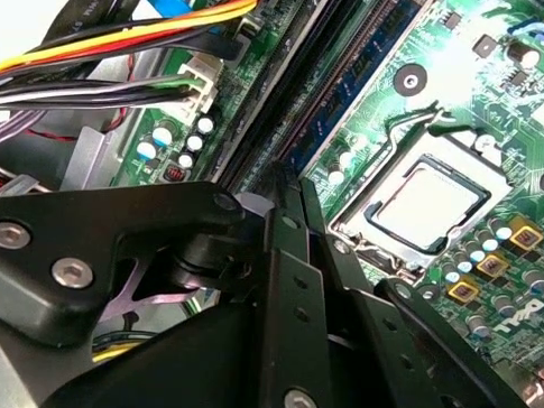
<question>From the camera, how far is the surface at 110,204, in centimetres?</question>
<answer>9.4cm</answer>
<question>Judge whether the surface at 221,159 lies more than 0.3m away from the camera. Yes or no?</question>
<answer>no</answer>
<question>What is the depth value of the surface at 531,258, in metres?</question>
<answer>0.203m</answer>
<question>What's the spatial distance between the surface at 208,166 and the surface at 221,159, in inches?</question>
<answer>0.5in</answer>
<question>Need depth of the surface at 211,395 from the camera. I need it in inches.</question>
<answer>2.7in</answer>
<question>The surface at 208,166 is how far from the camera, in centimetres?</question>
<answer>17.8cm</answer>
